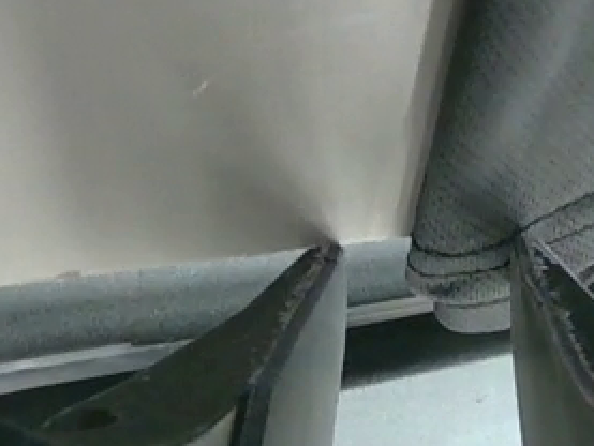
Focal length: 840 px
Would you say pixel (511,440) or pixel (273,266) is farther from the camera?
A) pixel (511,440) B) pixel (273,266)
Answer:
A
distance camera pixel (449,20)
A) 4.5 centimetres B) 11.9 centimetres C) 7.3 centimetres D) 2.8 centimetres
Answer:
B
Not the pixel distance, the real one: how far is pixel (357,183) from pixel (146,320)?
A) 2.6 centimetres B) 5.1 centimetres
Answer:
B
Give me the range from the camera to pixel (146,320).
A) 16.1 centimetres B) 26.5 centimetres C) 9.7 centimetres
Answer:
A
In this picture, how far from the camera is pixel (427,144)?
A) 13.5 centimetres B) 8.7 centimetres
Answer:
A
